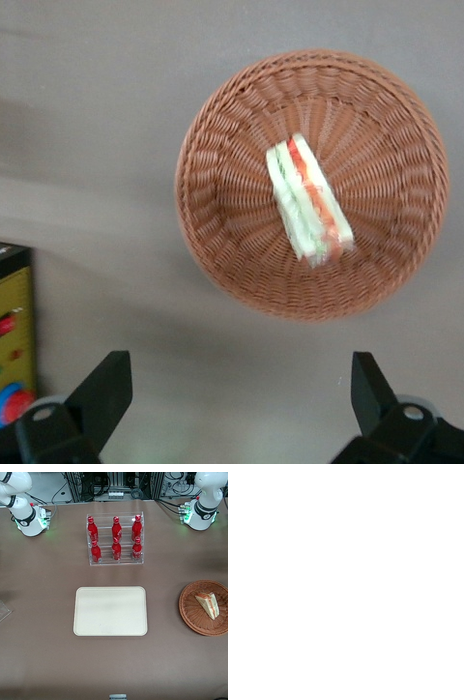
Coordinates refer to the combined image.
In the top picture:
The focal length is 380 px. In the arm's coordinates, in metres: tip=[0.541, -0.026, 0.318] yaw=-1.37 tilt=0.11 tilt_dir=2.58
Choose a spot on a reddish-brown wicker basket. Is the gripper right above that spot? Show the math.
Reddish-brown wicker basket: pixel (221, 126)
Where the gripper would land: (280, 218)
Offset right in the image ≈ -0.064 m
Offset up in the image ≈ 0.108 m
Image right, in the arm's axes = (cos(yaw), sin(yaw)) = (cos(-1.37), sin(-1.37)) = (0.199, -0.980)
Image up, in the arm's axes = (-sin(yaw), cos(yaw)) = (0.980, 0.199)
Move = offset right × image right + offset up × image up = -0.064 × (0.199, -0.980) + 0.108 × (0.980, 0.199) = (0.093, 0.084) m
Goal = tip + move = (0.541, -0.026) + (0.093, 0.084) = (0.634, 0.058) m
Distance to move = √(0.093² + 0.084²) = 0.125 m
Lined up (within 0.02 m)? 0.125 ≥ 0.02, so no
